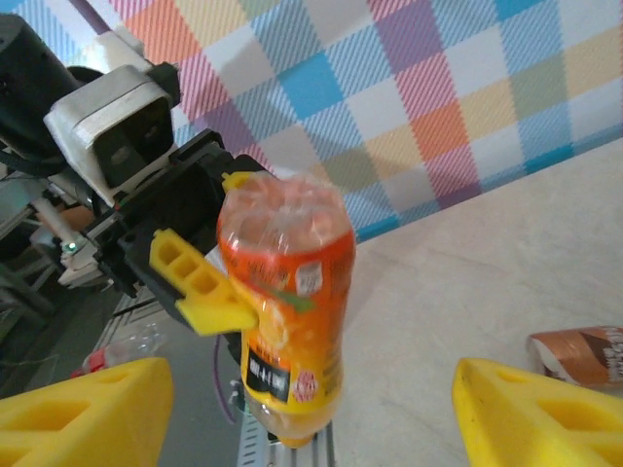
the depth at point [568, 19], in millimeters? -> Approx. 593 mm
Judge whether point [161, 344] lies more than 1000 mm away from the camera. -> No
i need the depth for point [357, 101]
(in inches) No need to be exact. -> Approx. 26 in
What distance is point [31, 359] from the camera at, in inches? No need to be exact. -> Approx. 101 in
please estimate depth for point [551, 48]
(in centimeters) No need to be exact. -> Approx. 62 cm
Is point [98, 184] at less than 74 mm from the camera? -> No
